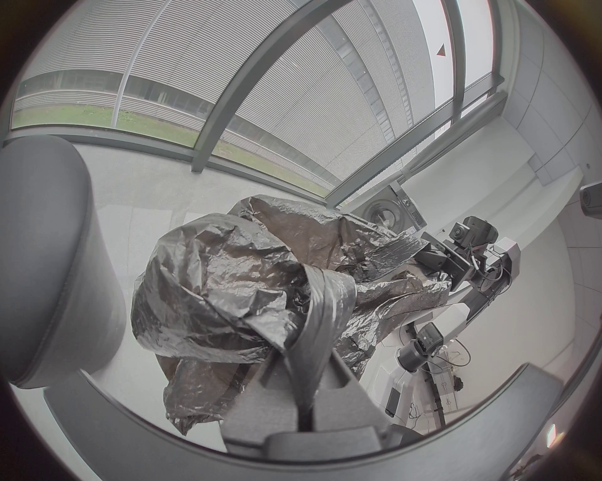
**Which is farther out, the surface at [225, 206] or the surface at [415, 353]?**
the surface at [225, 206]

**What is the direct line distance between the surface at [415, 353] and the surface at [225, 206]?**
0.985 m

